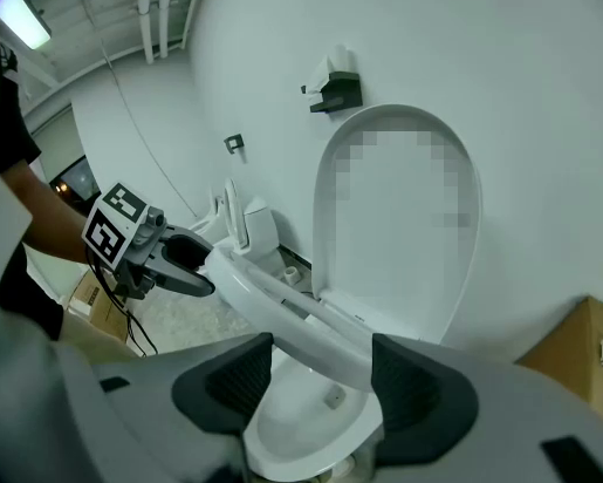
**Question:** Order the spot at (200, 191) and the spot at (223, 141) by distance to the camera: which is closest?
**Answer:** The spot at (223, 141) is nearer the lens.

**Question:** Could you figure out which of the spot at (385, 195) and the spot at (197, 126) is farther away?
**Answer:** Looks like the spot at (197, 126).

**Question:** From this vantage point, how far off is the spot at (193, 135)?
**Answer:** 1.96 meters.

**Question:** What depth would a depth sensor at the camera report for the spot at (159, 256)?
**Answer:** Around 0.21 meters.

